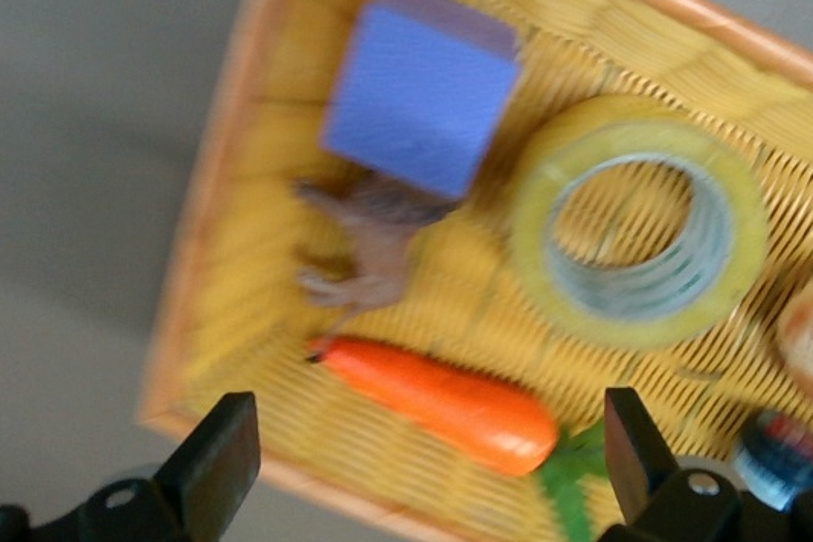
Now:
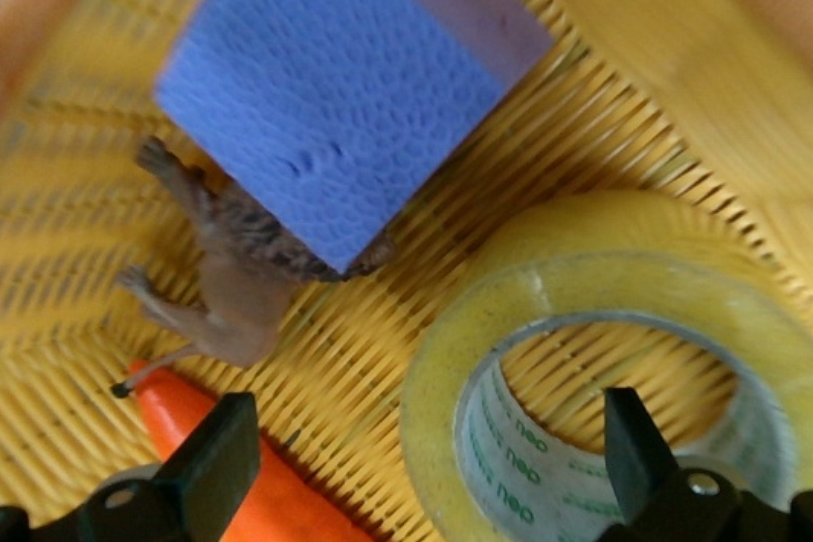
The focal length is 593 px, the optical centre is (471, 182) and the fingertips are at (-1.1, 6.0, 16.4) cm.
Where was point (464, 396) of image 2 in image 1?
[544, 244]
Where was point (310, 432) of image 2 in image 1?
[441, 338]
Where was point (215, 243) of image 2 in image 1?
[359, 227]
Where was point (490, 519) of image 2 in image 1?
[588, 307]
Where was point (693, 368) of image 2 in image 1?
[664, 190]
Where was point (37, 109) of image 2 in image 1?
[240, 184]
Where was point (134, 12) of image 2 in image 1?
[286, 105]
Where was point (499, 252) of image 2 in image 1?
[527, 165]
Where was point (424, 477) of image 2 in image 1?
[540, 301]
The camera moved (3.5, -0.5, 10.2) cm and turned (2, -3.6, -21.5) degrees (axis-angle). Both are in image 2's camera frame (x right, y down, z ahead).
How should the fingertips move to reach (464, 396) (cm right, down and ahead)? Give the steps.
Same point in image 1: (544, 244)
Lens distortion: small
With the camera's turn undone = (544, 244) rotated by (-2, 3.6, 21.5) degrees = (550, 295)
Shift in y = 295 − 396 = -101 px
Pixels from centre = 295 − 182 = 113 px
Depth = (focal length × move down − pixels from centre × move ahead) / shift = (593 × (-0.5) − 113 × 10.2) / (-101) = (-296.5 − 1152.6) / (-101) = -1449.1 / (-101) = 14.3 cm
Right of the camera = (x − centre x) × depth / focal length = (464 − 471) × 14.3 / 593 = -0.2 cm
Down from the camera = (y − centre y) × depth / focal length = (396 − 182) × 14.3 / 593 = 5.2 cm
From the fingertips = (right, down, depth) − fingertips = (-0.2, 5.2, 14.3) − (-1.1, 6.0, 16.4) = (0.9, -0.8, -2.1) cm
Would closing now pinch that exact spot? yes
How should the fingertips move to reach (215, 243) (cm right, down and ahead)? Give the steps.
Same point in image 1: (359, 227)
Lens distortion: small
With the camera's turn undone = (359, 227) rotated by (-2, 3.6, 21.5) degrees = (384, 210)
Shift in x = 384 − 215 = 169 px
Pixels from centre = 384 − 471 = -87 px
Depth = (focal length × move right − pixels from centre × move ahead) / shift = (593 × 3.5 − (-87) × 10.2) / 169 = (2075.5 − (-887.4)) / 169 = 2962.9 / 169 = 17.5 cm
Right of the camera = (x − centre x) × depth / focal length = (215 − 471) × 17.5 / 593 = -7.6 cm
Down from the camera = (y − centre y) × depth / focal length = (243 − 182) × 17.5 / 593 = 1.8 cm
From the fingertips = (right, down, depth) − fingertips = (-7.6, 1.8, 17.5) − (-1.1, 6.0, 16.4) = (-6.5, -4.2, 1.1) cm
Would closing now pinch that exact spot? no
